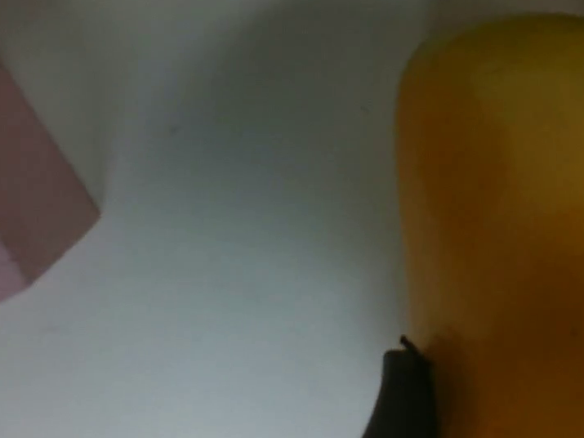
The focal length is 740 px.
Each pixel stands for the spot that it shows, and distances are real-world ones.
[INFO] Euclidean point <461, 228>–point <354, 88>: 47 millimetres
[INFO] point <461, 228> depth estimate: 102 millimetres
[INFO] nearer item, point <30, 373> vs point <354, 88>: Point <354, 88>
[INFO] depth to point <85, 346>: 159 millimetres
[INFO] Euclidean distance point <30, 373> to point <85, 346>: 14 millimetres
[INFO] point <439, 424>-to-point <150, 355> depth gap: 58 millimetres
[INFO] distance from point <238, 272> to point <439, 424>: 62 millimetres
